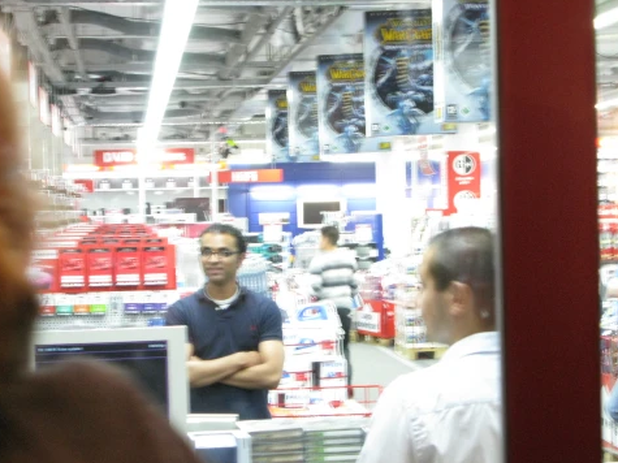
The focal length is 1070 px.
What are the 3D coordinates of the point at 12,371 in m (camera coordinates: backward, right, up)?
(-0.78, -0.21, -0.10)

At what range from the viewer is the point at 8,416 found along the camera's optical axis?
0.75 m

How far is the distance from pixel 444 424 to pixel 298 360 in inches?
170

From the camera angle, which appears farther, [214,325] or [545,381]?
[214,325]

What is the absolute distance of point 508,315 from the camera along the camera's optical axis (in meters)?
2.00

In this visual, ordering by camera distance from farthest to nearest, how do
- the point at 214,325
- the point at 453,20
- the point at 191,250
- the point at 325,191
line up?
the point at 325,191
the point at 191,250
the point at 453,20
the point at 214,325

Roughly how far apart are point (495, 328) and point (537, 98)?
45 centimetres

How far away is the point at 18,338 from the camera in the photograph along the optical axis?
78 cm

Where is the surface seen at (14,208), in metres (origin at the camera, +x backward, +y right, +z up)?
(-0.79, -0.21, 0.02)

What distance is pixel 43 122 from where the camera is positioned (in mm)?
13288

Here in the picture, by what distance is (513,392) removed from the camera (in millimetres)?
2011

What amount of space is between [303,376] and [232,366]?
6.40ft

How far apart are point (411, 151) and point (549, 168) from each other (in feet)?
56.5

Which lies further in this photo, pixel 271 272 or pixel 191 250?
pixel 271 272

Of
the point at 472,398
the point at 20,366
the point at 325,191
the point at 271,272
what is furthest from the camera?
the point at 325,191

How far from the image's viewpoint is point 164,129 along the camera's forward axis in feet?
102

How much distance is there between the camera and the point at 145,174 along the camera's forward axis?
2258cm

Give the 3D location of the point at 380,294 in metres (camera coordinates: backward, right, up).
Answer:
(-17.20, 1.15, -1.02)

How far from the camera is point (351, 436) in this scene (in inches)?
113

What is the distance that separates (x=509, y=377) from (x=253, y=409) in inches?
127

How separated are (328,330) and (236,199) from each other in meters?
18.3

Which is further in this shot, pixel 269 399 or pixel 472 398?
pixel 269 399

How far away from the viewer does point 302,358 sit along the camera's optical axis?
7005 millimetres
